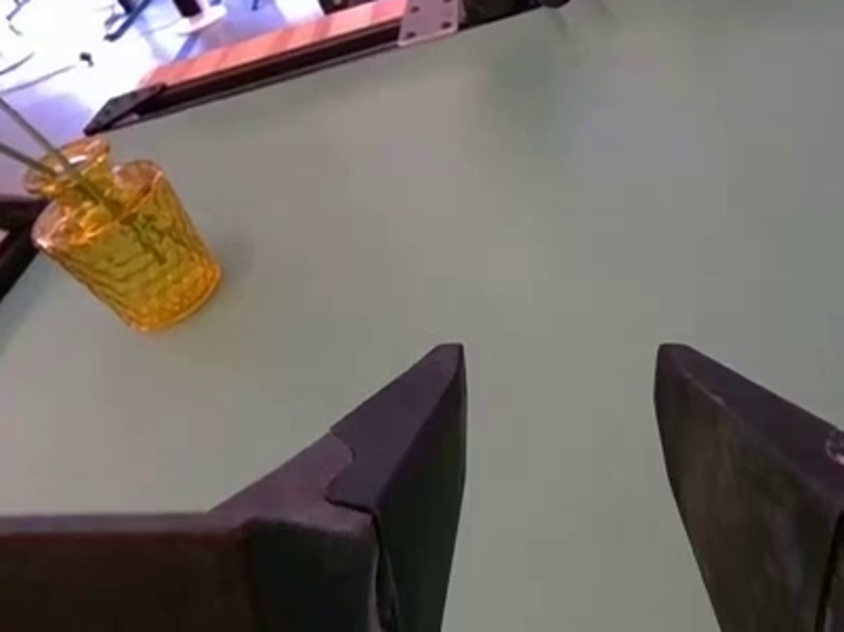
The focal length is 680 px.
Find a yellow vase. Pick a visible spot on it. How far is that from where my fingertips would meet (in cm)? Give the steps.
Where the fingertips would meet: at (561, 379), depth ≈ 11.0 cm
Yellow vase: at (116, 232), depth ≈ 34.5 cm
Forward = object depth − fingertip depth = 34.5 − 11.0 = 23.5 cm
Right of the fingertips ≈ -20.5 cm
Down from the fingertips ≈ -3.4 cm
Total distance = √(forward² + right² + down²) = √(23.5² + (-20.5)² + (-3.4)²) = 31.4 cm
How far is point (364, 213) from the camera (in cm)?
41.1
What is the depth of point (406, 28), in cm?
57.4
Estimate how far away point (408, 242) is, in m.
0.378
